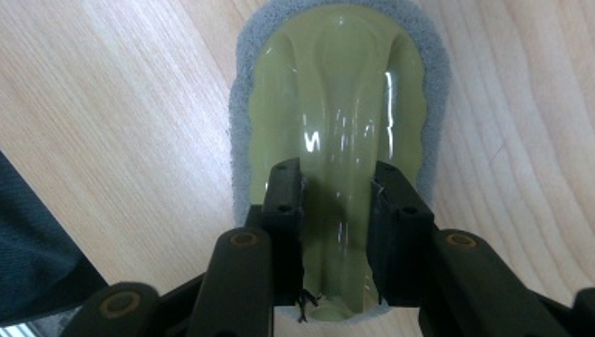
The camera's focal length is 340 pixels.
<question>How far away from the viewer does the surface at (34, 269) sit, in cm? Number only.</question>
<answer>24.7</answer>
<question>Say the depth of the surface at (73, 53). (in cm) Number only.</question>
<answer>15.1</answer>
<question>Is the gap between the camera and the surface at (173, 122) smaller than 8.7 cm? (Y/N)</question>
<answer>N</answer>
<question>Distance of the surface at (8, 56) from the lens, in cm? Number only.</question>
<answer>15.2</answer>
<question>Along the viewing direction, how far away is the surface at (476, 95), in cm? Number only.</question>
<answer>15.5</answer>
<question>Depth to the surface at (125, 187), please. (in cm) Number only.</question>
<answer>16.8</answer>
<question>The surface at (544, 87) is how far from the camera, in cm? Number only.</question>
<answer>15.4</answer>
